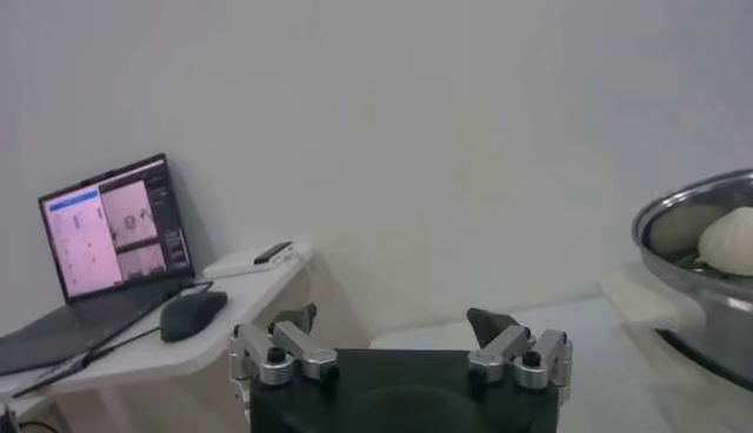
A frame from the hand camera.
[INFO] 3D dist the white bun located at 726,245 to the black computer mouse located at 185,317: 593 millimeters
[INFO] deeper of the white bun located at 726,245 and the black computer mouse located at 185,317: The black computer mouse
